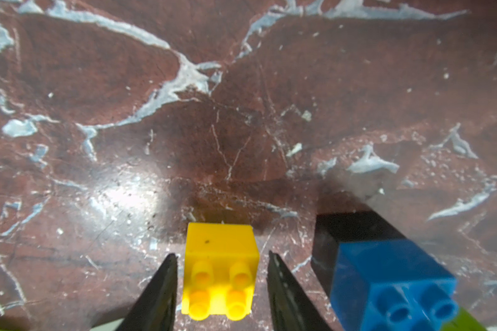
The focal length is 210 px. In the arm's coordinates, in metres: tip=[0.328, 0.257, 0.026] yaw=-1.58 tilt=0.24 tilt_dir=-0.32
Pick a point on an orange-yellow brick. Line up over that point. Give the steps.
Orange-yellow brick: pixel (221, 250)
Where the gripper would land: (223, 263)
Gap right in the picture ≈ -0.001 m
Gap up in the picture ≈ 0.012 m
Picture right, in the arm's axes = (cos(yaw), sin(yaw)) = (cos(-1.58), sin(-1.58)) = (-0.009, -1.000)
Picture up, in the arm's axes = (-sin(yaw), cos(yaw)) = (1.000, -0.009)
Move = gap right · picture right + gap up · picture up = -0.001 · (-0.009, -1.000) + 0.012 · (1.000, -0.009) = (0.012, 0.001) m
Target = tip + move = (0.328, 0.257) + (0.012, 0.001) = (0.340, 0.258) m
Distance to move = √(0.012² + 0.001²) = 0.012 m
Lined up before moving (within 0.02 m)? 0.012 < 0.02, so yes
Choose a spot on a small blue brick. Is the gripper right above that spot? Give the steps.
Small blue brick: pixel (393, 289)
Where the gripper would land: (223, 263)
Gap right in the picture ≈ 0.058 m
Gap up in the picture ≈ 0.008 m (measured parallel to the ground, though from here the point appears below the landing spot)
Picture right, in the arm's axes = (cos(yaw), sin(yaw)) = (cos(-1.58), sin(-1.58)) = (-0.009, -1.000)
Picture up, in the arm's axes = (-sin(yaw), cos(yaw)) = (1.000, -0.009)
Move = gap right · picture right + gap up · picture up = 0.058 · (-0.009, -1.000) + 0.008 · (1.000, -0.009) = (0.007, -0.058) m
Target = tip + move = (0.328, 0.257) + (0.007, -0.058) = (0.335, 0.199) m
Distance to move = √(0.007² + (-0.058)²) = 0.058 m
Lined up (within 0.02 m)? 0.058 ≥ 0.02, so no
